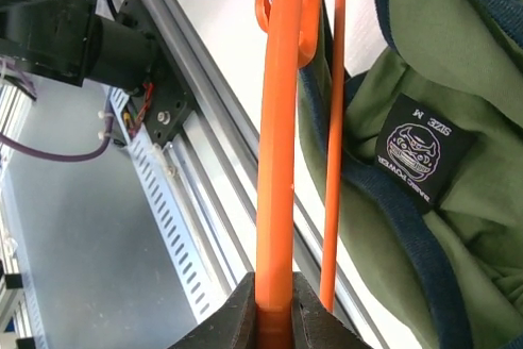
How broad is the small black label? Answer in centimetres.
3.9 cm
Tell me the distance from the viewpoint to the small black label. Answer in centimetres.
18.4 cm
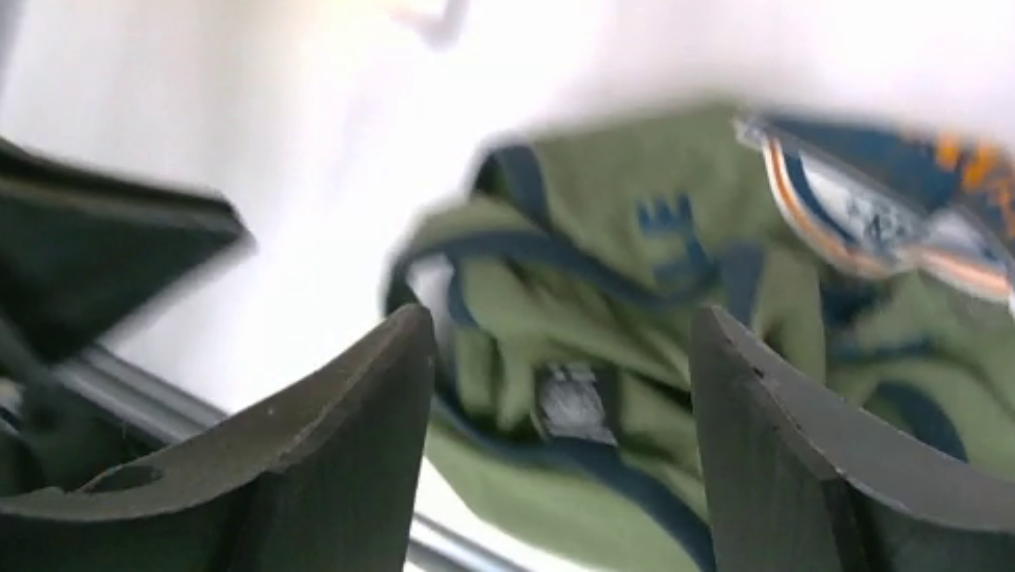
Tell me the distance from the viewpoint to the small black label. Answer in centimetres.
37.2 cm
